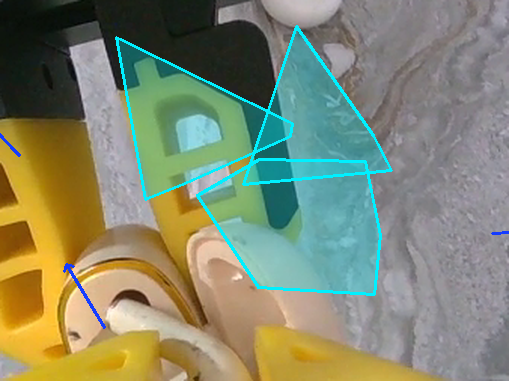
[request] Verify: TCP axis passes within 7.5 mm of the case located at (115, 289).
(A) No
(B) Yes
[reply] A
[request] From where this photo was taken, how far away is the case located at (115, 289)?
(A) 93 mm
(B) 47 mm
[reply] A
